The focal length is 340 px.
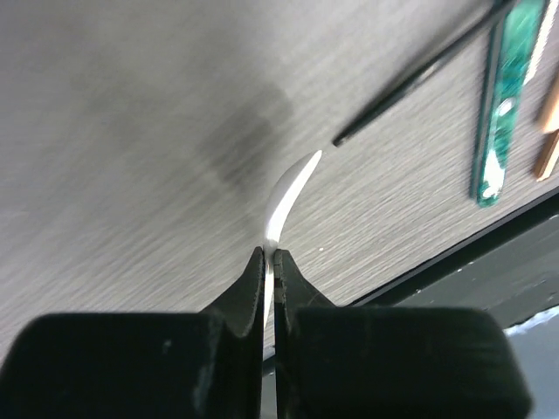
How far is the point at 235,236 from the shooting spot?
6.78 inches

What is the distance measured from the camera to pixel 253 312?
0.079 m

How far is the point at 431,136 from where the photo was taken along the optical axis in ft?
0.507

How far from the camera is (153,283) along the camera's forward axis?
0.184 metres

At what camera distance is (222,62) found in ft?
0.394

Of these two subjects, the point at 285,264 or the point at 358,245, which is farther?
the point at 358,245

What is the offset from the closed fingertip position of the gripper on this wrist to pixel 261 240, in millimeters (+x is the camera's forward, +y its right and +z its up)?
(28, -6, 3)

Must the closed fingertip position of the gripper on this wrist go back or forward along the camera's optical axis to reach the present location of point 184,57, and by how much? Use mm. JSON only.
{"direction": "back", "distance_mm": 32}

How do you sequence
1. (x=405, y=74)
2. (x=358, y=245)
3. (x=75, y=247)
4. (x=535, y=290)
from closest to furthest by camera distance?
(x=405, y=74) < (x=75, y=247) < (x=358, y=245) < (x=535, y=290)

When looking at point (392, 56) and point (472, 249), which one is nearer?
point (392, 56)

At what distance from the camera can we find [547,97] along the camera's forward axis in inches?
5.95

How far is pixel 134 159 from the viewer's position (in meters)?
0.137

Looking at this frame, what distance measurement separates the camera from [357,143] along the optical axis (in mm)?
150

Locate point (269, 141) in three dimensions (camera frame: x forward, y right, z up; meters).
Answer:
(0.143, -0.005, 0.029)

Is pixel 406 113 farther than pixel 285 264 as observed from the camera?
Yes

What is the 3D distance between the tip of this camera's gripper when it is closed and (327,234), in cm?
4.4

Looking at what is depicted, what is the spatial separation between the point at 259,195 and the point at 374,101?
6.4cm

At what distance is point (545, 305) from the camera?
0.872 feet

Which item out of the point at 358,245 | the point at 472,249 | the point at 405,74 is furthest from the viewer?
the point at 472,249

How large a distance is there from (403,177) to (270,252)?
0.259 feet

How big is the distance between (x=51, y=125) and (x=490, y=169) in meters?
0.187

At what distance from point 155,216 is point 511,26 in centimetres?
16.1

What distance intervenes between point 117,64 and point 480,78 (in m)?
0.140

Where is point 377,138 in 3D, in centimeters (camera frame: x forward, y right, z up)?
(15.0, 4.3, 3.2)

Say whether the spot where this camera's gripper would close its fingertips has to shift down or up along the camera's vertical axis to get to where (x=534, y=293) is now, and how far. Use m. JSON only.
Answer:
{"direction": "down", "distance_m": 0.043}

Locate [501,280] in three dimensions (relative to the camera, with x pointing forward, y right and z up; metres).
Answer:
(0.237, 0.154, -0.048)

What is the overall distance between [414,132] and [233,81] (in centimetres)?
8.2
